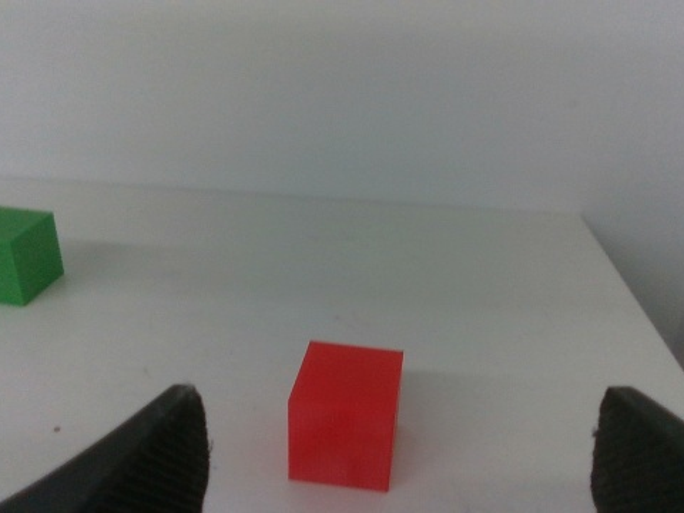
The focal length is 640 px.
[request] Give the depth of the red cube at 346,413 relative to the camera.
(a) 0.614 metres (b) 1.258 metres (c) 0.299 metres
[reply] c
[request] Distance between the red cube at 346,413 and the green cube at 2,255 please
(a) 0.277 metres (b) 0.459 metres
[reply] a
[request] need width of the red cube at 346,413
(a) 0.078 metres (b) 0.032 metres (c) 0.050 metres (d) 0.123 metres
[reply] c
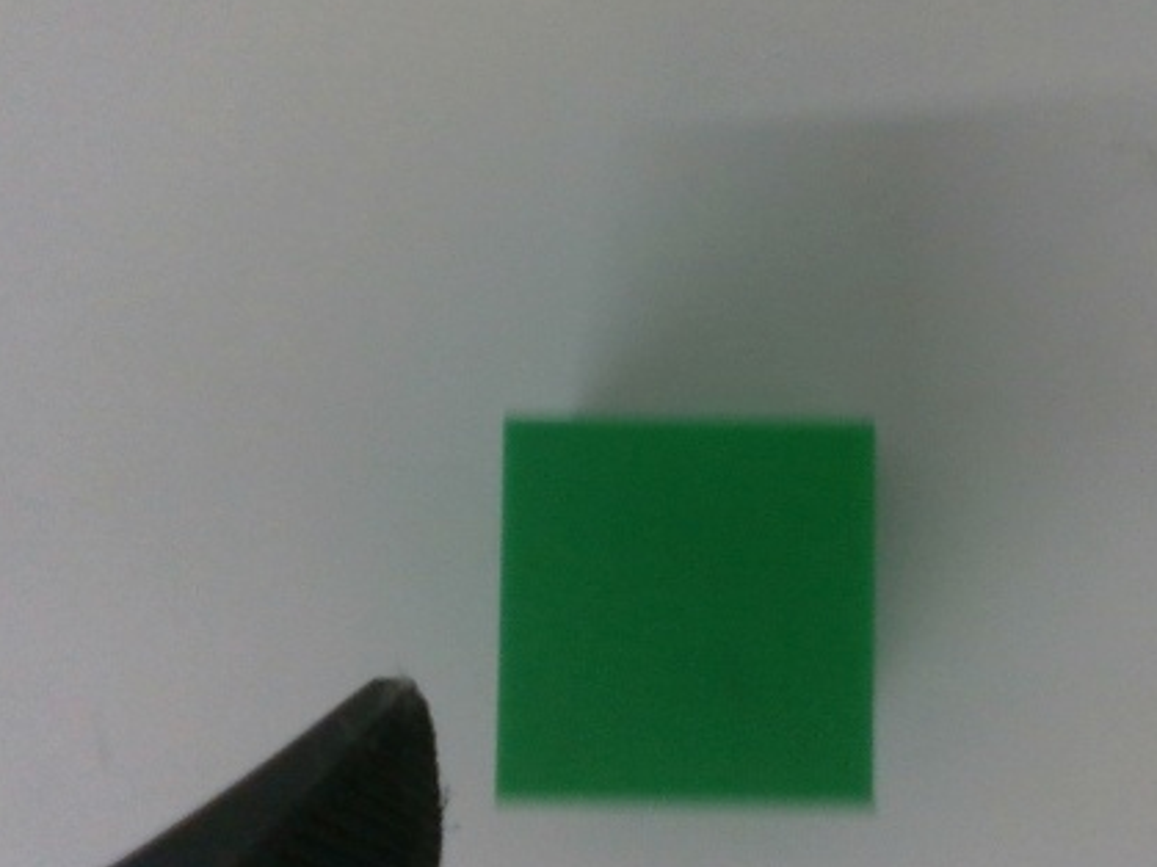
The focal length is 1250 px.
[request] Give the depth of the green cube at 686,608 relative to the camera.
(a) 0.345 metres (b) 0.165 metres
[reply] b
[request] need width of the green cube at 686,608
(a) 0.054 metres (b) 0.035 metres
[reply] a
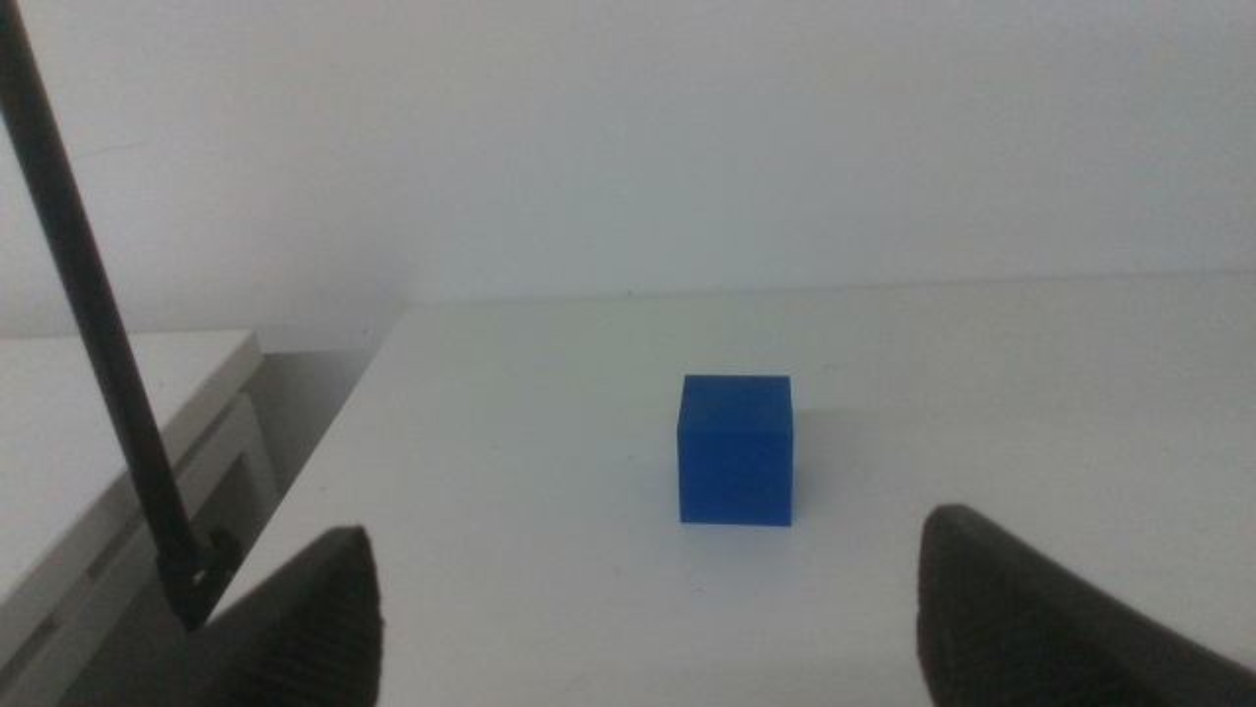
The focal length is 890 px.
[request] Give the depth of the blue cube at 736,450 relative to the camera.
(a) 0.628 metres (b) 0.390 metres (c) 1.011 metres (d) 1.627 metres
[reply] b
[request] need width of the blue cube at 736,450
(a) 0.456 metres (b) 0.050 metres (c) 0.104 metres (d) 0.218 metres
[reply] b
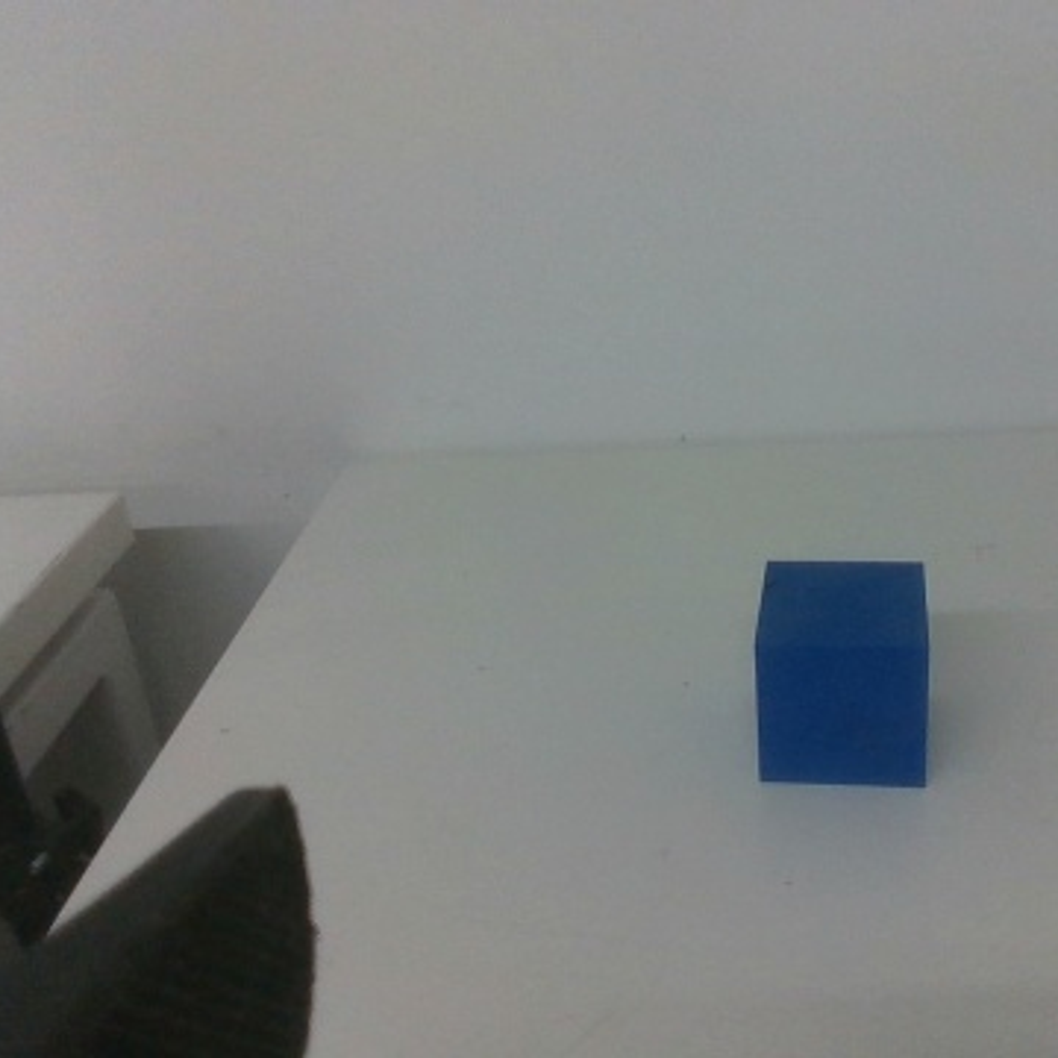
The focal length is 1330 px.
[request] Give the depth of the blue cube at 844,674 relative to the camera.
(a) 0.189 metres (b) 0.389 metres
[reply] b
